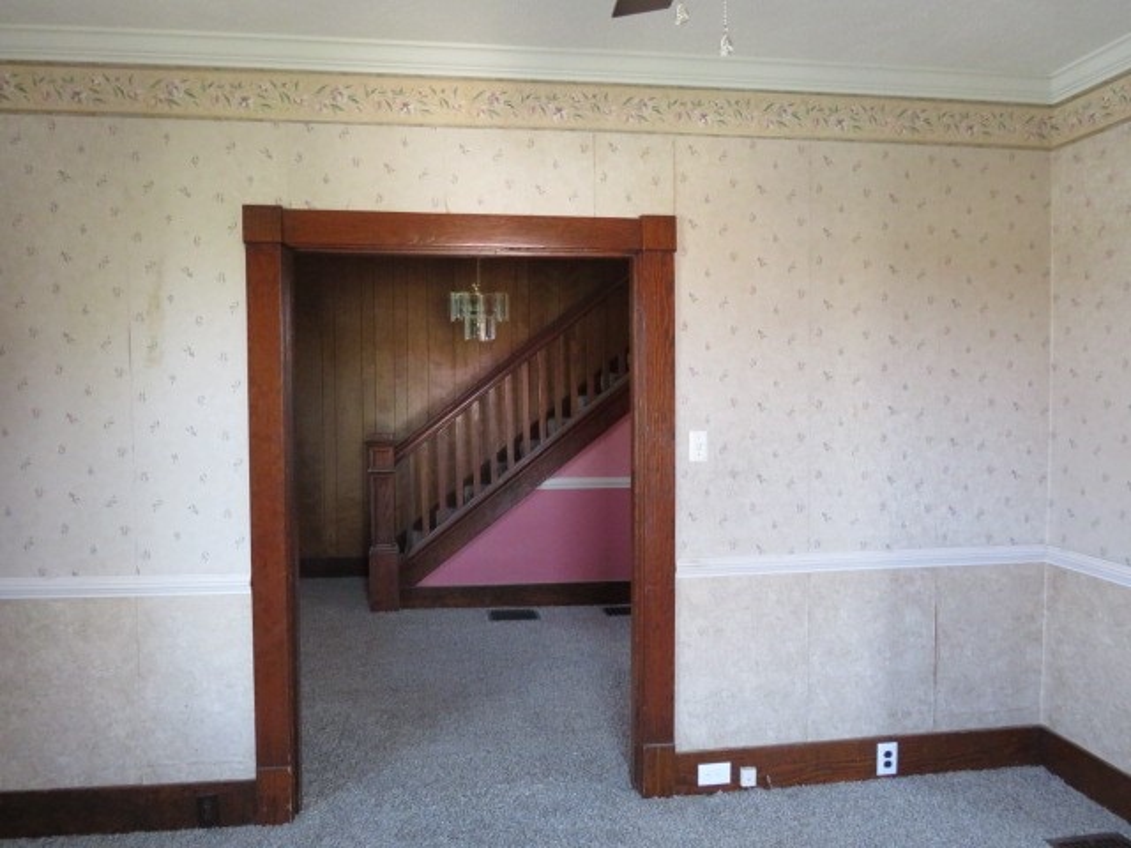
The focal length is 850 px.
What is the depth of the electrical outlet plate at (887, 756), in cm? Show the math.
Endpoints: (887, 741), (887, 776)
Actual size ≈ 14.2 cm
Size in the image = 776 - 741 = 35 px
Distance from the camera = focal length * actual size / size in the image = 850 * 14.2 / 35 = 344.9 cm
